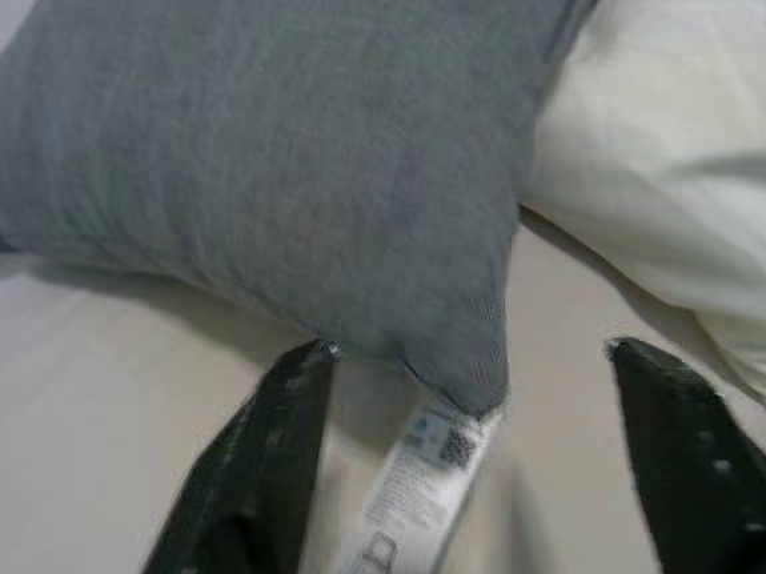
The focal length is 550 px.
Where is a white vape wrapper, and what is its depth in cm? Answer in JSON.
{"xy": [383, 570], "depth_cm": 17.3}
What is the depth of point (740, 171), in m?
0.204
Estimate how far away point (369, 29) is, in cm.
16.5
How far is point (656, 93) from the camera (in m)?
0.218
